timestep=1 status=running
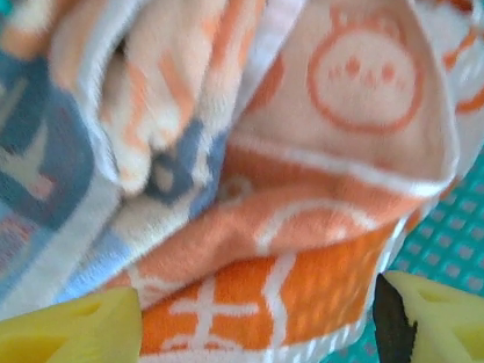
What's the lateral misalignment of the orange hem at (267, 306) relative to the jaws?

Right: 0.2 inches

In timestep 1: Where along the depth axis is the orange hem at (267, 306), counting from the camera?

Around 7.2 inches

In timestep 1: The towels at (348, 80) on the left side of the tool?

No

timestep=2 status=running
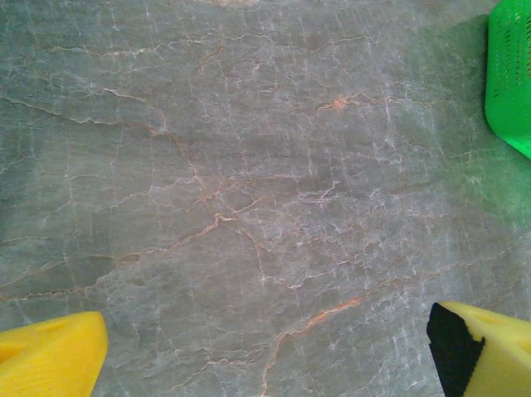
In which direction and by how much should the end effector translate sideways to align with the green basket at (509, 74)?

Right: 10.9 inches

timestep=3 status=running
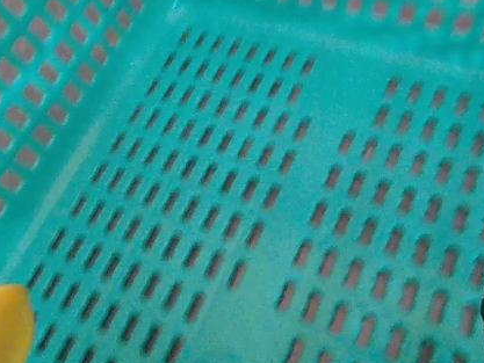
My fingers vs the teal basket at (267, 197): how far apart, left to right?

Right: 0.2 inches

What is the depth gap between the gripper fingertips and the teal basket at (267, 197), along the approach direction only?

Around 3.5 inches

